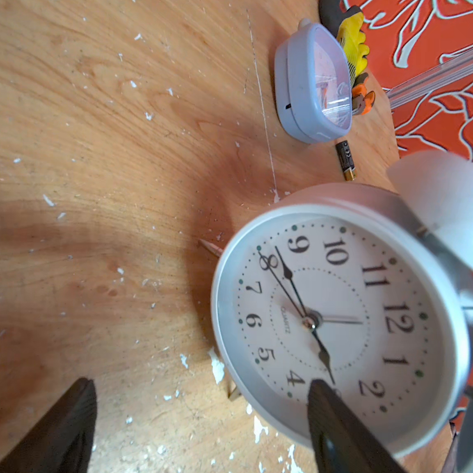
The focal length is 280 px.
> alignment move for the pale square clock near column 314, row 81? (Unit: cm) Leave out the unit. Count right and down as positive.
[+9.0, -9.3]
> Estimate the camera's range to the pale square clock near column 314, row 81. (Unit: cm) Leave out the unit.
23.7
